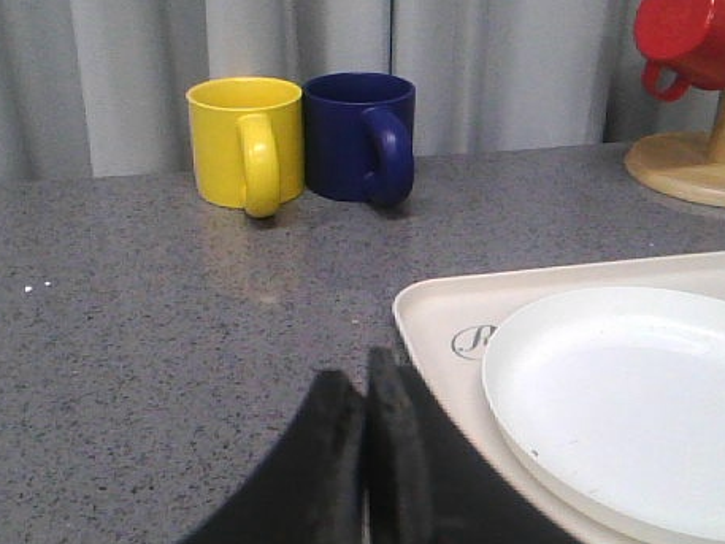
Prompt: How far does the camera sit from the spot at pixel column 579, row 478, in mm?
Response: I'd estimate 346 millimetres.

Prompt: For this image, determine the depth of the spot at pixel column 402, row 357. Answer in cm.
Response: It's 42.7 centimetres away.

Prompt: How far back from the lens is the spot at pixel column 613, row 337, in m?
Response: Roughly 0.438 metres.

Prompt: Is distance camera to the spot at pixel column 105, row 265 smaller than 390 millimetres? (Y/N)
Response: N

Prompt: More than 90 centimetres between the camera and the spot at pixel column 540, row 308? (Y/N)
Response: N

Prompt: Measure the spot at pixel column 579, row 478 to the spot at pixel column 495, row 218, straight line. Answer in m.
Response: I get 0.271 metres.

